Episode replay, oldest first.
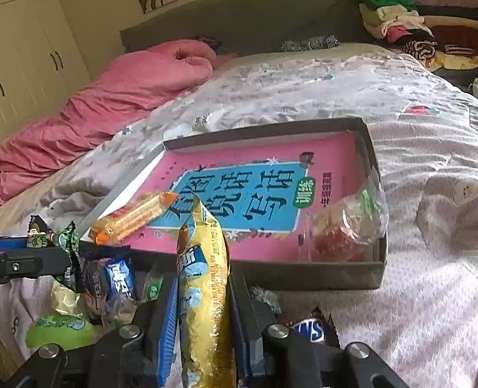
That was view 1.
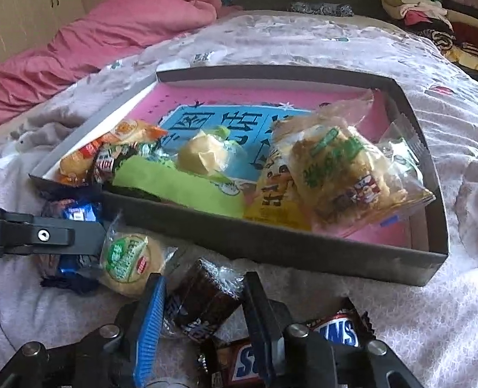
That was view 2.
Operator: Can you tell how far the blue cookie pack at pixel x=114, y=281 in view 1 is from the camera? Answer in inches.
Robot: 7
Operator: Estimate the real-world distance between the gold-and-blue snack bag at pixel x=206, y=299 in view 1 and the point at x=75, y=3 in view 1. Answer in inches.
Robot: 132
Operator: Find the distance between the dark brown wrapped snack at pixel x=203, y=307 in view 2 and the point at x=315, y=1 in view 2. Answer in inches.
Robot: 79
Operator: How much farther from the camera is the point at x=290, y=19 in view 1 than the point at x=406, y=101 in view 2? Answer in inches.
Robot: 58
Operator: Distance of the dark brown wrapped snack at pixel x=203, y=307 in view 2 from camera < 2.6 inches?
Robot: no
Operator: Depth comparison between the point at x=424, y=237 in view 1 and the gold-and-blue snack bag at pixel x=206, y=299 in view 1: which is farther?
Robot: point at x=424, y=237 in view 1
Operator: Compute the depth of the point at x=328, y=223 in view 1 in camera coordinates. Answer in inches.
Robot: 7
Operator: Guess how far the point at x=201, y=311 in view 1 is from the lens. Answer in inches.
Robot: 4
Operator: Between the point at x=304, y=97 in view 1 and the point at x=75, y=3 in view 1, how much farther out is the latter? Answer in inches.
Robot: 56
